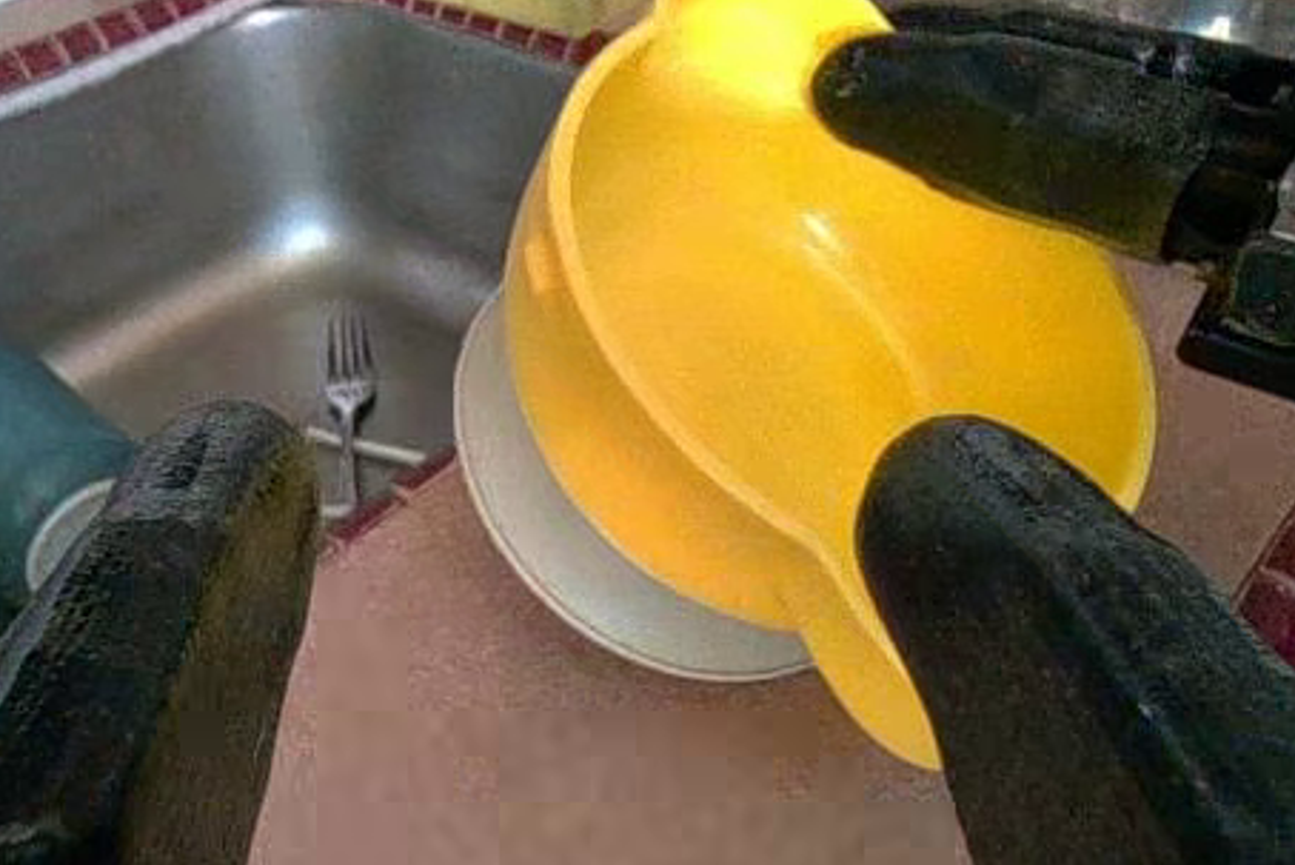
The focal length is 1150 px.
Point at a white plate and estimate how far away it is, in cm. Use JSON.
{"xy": [560, 555], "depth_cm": 21.5}
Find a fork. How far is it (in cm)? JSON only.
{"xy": [349, 378], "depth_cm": 54.0}
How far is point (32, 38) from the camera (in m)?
0.506
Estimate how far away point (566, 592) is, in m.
0.213
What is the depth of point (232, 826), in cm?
8.0
